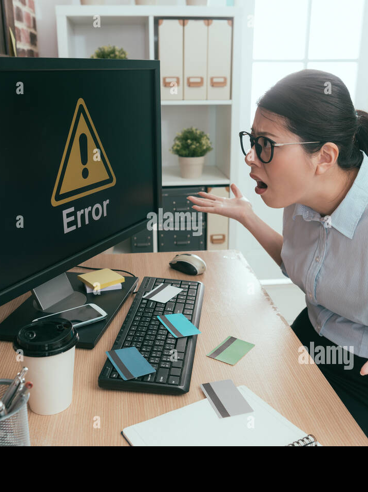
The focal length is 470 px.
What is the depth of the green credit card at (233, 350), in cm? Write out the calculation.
Edges: (207, 356), (254, 344)
True size across the line of sight ~ 9.6 cm
Size in pixels = sqrt((254 - 207)**2 + (356 - 344)**2) = 49 px
Depth = focal length * true size / size in pixels = 470 * 9.6 / 49 = 92.1 cm
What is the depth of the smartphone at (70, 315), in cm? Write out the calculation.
Edges: (32, 322), (94, 303)
True size across the line of sight ~ 14.2 cm
Size in pixels = sqrt((94 - 32)**2 + (322 - 303)**2) = 65 px
Depth = focal length * true size / size in pixels = 470 * 14.2 / 65 = 102.7 cm
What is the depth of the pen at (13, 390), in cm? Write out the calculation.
Edges: (27, 367), (3, 405)
True size across the line of sight ~ 6.2 cm
Size in pixels = sqrt((27 - 3)**2 + (405 - 367)**2) = 45 px
Depth = focal length * true size / size in pixels = 470 * 6.2 / 45 = 64.8 cm
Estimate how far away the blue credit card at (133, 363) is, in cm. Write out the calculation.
Edges: (106, 352), (155, 371)
True size across the line of sight ~ 9.6 cm
Size in pixels = sqrt((155 - 106)**2 + (371 - 352)**2) = 53 px
Depth = focal length * true size / size in pixels = 470 * 9.6 / 53 = 85.1 cm
